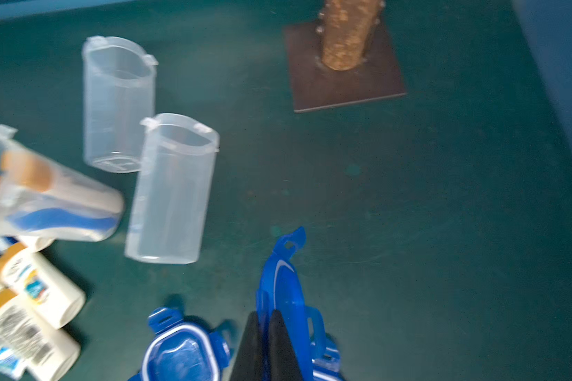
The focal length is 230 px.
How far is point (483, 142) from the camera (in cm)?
28.3
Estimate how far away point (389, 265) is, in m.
0.259
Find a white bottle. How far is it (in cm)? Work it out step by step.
Pixel: (26, 272)
Endpoints: (4, 253), (75, 315)
Apparent size = √((75 - 4)² + (315 - 253)²) = 94 px
Actual size ≈ 12.0 cm
Distance = focal length · actual size / apparent size = 230 · 12.0 / 94 = 29.4 cm
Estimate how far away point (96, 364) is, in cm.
26.6
